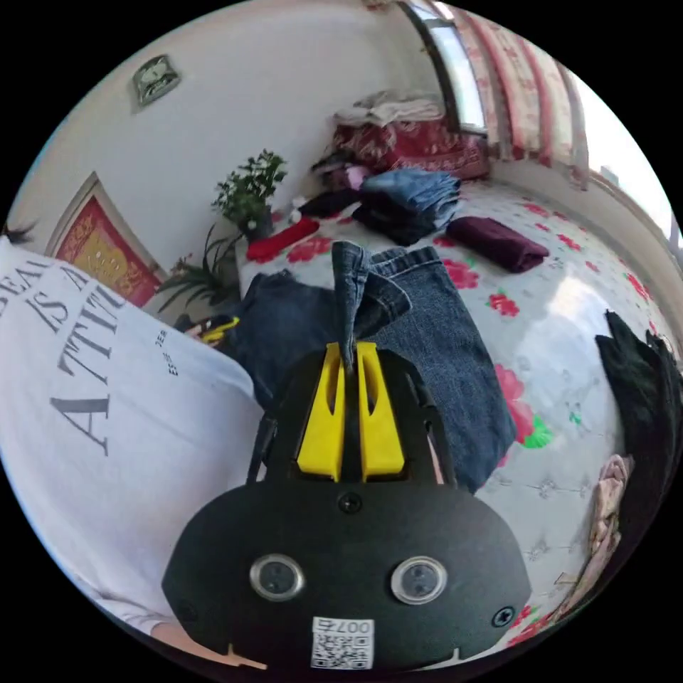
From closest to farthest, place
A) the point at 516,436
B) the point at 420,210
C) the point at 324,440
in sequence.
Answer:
the point at 324,440 < the point at 516,436 < the point at 420,210

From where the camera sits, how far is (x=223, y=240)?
1.083 m

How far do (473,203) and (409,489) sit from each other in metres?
1.212

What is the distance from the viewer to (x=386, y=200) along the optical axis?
55.9cm

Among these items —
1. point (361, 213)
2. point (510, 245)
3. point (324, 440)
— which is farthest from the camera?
point (361, 213)

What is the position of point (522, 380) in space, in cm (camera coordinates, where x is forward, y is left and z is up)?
(27.1, -31.9, -5.3)

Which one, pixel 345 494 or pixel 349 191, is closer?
pixel 345 494

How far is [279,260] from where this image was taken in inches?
29.08

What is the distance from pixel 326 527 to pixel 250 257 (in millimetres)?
991

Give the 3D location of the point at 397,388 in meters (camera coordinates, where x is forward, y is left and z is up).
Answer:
(0.085, -0.024, -0.016)

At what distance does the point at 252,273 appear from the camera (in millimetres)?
738

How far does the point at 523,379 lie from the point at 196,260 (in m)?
1.731

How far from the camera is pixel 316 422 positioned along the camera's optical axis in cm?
7.3

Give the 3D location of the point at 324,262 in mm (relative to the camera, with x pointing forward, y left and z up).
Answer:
(632, 65, 296)

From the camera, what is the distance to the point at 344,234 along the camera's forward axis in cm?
72.7

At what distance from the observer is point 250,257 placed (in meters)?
0.801

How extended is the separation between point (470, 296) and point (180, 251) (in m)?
1.637

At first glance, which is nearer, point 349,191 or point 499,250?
point 499,250

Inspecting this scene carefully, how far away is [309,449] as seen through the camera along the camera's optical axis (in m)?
0.064

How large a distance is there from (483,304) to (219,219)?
4.784 ft

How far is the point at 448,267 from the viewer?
1.578 feet

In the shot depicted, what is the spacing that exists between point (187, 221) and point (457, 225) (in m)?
1.490

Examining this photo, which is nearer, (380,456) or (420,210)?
(380,456)
